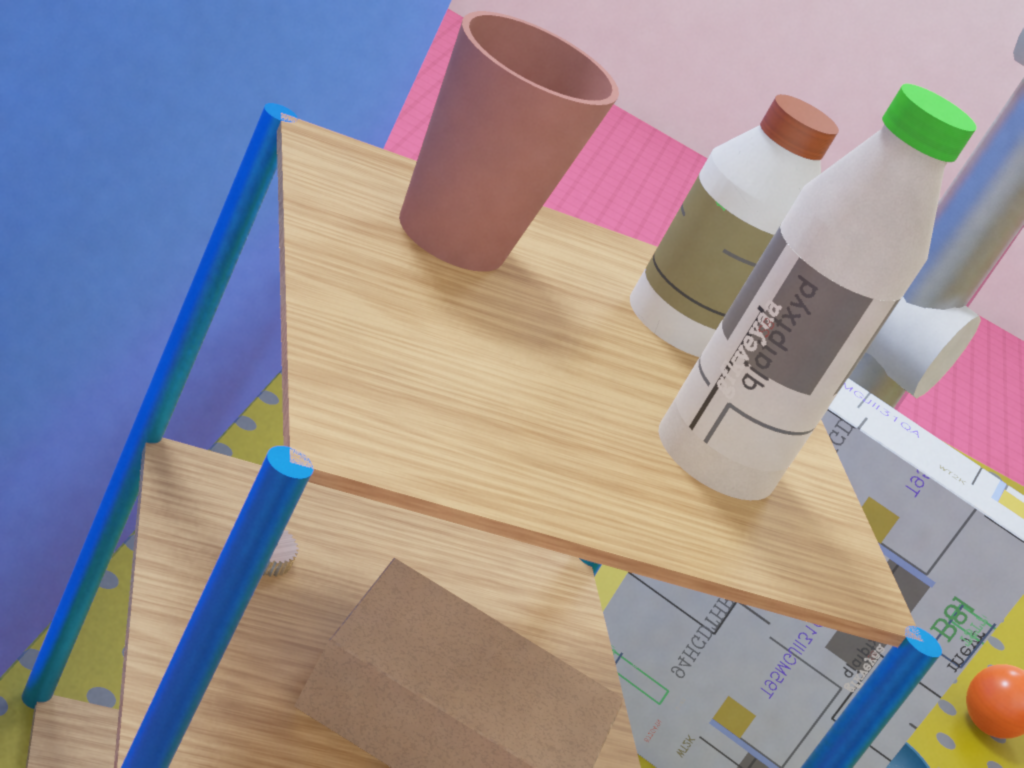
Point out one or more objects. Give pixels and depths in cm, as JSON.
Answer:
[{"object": "bottle", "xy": [729, 222], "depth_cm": 70.2}]

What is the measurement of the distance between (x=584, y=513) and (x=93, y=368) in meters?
0.616

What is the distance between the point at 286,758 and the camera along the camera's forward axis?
0.701m

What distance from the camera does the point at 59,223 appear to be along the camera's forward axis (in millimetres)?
902

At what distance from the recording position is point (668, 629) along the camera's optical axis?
107.6 cm

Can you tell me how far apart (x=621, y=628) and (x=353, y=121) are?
0.626 meters

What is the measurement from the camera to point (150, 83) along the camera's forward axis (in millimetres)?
922

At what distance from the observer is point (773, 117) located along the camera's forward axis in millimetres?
696

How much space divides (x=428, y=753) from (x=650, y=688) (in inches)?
15.90

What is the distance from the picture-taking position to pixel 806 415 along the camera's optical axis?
2.070 feet

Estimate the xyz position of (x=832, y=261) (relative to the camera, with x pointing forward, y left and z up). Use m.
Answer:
(0.597, -0.113, 0.043)

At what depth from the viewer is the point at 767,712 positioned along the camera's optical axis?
106.3 centimetres

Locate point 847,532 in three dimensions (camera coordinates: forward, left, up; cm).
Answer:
(66.5, -13.2, -5.8)

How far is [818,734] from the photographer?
1052mm

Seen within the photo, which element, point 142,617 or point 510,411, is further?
point 142,617

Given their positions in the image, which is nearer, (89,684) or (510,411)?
(510,411)

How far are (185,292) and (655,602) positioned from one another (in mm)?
435

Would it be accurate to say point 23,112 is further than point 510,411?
Yes
